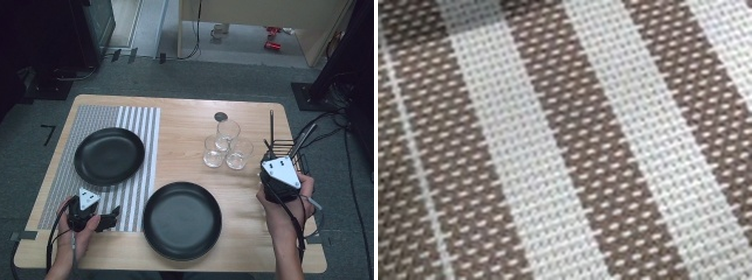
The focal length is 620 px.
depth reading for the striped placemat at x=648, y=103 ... 11.0 cm
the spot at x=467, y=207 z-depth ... 10.2 cm
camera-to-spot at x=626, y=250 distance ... 9.9 cm
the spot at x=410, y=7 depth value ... 11.8 cm
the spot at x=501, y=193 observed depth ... 10.3 cm
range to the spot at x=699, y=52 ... 11.4 cm
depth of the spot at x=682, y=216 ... 10.2 cm
